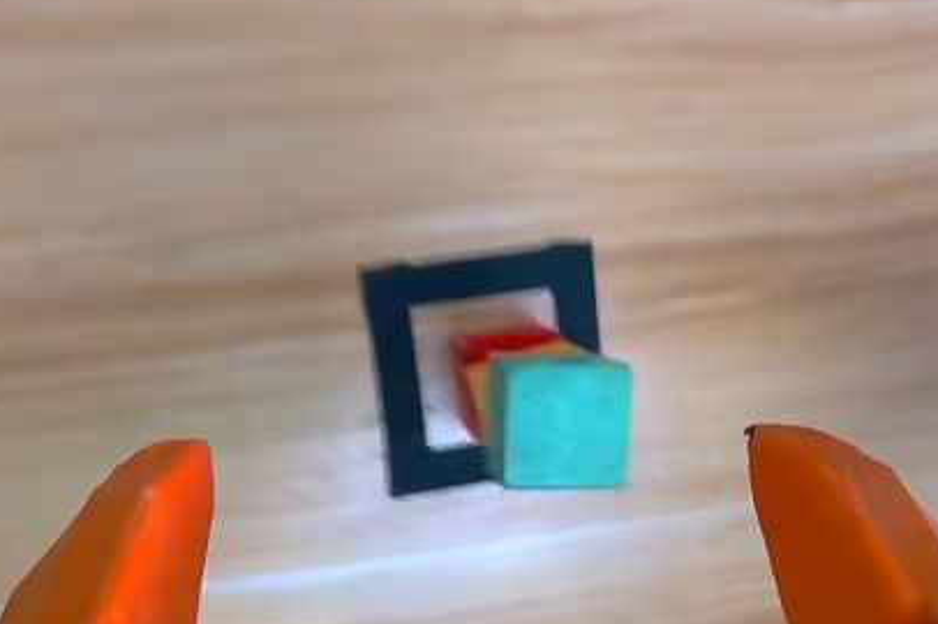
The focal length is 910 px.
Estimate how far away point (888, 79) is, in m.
0.391
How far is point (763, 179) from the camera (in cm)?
39.4
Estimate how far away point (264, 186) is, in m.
0.378
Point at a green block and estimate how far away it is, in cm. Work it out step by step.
Location: (560, 407)
Opposite edges: (488, 421), (629, 421)
Span in pixels = 629 - 488 = 141 px
Actual span ≈ 4.7 cm
Depth = focal length * actual span / span in pixels = 910 * 4.7 / 141 = 30.3 cm
